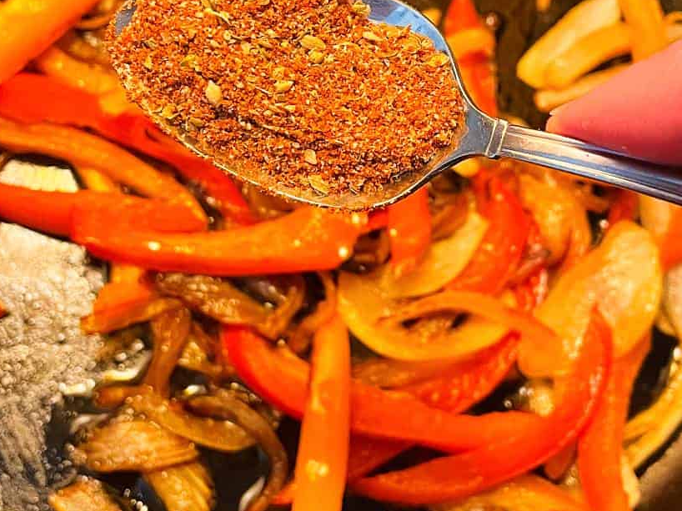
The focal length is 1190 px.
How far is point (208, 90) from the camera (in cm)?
22.6
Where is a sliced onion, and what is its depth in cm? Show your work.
Pixel: (502, 316)
Edges: (410, 303), (564, 354)
Apparent span = √((564 - 410)² + (354 - 303)²) = 162 px
Physical span ≈ 3.6 cm
Distance from the camera = focal length · physical span / apparent span = 1190 · 3.6 / 162 = 26.4 cm
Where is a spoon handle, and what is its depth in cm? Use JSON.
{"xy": [594, 162], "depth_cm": 20.9}
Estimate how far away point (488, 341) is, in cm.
26.1
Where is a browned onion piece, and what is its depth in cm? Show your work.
Pixel: (133, 448)
Edges: (76, 450), (196, 448)
Apparent span = √((196 - 76)² + (450 - 448)²) = 120 px
Physical span ≈ 2.6 cm
Distance from the camera = focal length · physical span / apparent span = 1190 · 2.6 / 120 = 25.8 cm
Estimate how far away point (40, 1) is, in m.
0.266
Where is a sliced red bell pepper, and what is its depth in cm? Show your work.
Pixel: (365, 400)
Edges: (227, 358), (534, 433)
Apparent span = √((534 - 227)² + (433 - 358)²) = 316 px
Physical span ≈ 6.8 cm
Distance from the camera = focal length · physical span / apparent span = 1190 · 6.8 / 316 = 25.6 cm
